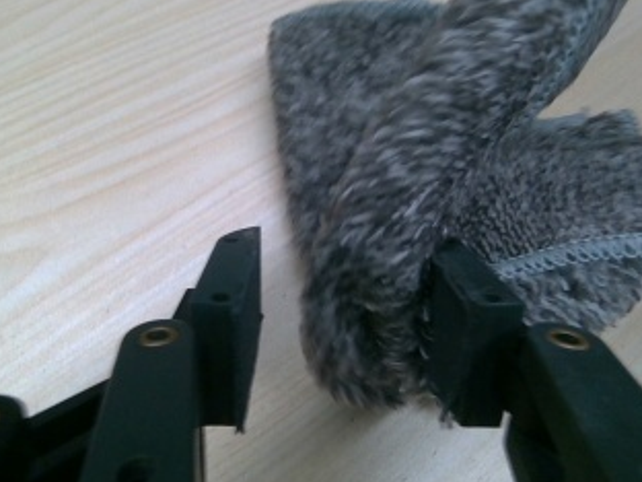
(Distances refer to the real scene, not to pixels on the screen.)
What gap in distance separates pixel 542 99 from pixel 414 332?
5.5 centimetres

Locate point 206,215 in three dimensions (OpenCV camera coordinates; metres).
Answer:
(-0.042, -0.010, 0.164)

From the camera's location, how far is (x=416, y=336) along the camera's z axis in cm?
9.6

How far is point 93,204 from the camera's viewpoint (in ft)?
0.529

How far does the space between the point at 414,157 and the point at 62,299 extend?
0.401 feet

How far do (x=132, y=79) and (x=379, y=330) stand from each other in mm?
166

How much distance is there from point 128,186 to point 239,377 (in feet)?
0.380

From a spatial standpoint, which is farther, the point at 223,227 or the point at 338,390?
the point at 223,227

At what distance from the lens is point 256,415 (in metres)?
0.132

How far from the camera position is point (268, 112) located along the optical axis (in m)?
0.192

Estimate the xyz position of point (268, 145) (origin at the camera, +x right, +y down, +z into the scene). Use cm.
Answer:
(-2.2, -3.9, 18.3)

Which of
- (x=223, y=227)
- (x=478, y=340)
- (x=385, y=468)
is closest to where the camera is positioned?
(x=478, y=340)

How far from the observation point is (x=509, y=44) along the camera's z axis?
0.287 feet

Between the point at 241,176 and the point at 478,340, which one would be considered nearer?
the point at 478,340

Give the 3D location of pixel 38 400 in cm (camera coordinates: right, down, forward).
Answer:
(-8.4, 4.7, 12.7)

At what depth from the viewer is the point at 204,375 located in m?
0.077

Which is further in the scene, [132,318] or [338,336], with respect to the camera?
[132,318]

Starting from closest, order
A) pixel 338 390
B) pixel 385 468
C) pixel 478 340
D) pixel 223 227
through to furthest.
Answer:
pixel 478 340 → pixel 338 390 → pixel 385 468 → pixel 223 227

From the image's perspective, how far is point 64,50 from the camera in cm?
20.0

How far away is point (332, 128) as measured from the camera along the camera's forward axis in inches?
6.69

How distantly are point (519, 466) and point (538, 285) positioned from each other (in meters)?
0.052

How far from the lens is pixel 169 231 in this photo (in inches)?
6.26

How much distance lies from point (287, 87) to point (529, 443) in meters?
0.153
